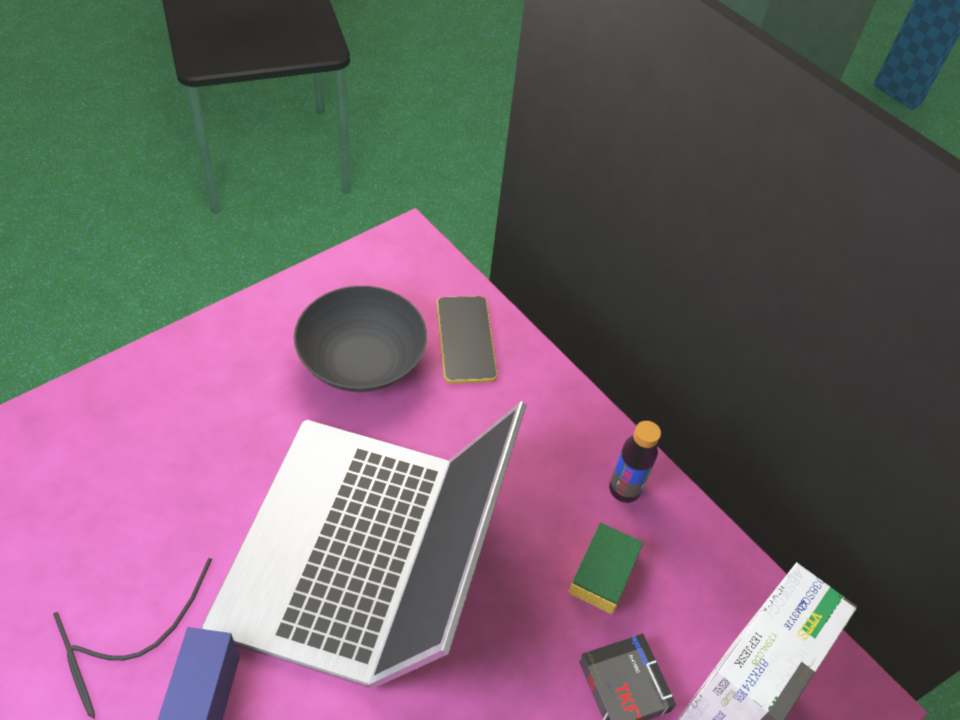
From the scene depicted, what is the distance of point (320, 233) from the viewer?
2.652m

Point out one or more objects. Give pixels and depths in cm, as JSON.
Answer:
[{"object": "phone", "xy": [466, 340], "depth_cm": 134.2}]

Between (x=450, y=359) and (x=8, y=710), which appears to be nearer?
(x=8, y=710)

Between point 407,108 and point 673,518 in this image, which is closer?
point 673,518

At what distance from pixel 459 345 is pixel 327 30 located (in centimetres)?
146.7

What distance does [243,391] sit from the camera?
1.268 metres

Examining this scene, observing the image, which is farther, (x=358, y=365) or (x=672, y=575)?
(x=358, y=365)

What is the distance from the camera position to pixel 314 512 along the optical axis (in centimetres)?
115.3

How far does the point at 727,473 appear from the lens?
150.6 cm

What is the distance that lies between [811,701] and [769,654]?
0.252 meters

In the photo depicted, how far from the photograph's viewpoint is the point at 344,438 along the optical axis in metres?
1.221

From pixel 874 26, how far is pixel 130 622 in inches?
137.64

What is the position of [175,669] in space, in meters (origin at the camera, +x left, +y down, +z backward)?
(0.315, 0.320, -0.963)

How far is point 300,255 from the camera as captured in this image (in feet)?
8.510

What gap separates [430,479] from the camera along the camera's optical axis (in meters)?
1.193

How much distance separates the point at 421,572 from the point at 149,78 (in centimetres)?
247.7

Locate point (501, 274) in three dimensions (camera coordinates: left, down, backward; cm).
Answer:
(-4.1, -16.5, -179.3)

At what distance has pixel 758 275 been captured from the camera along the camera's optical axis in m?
1.243
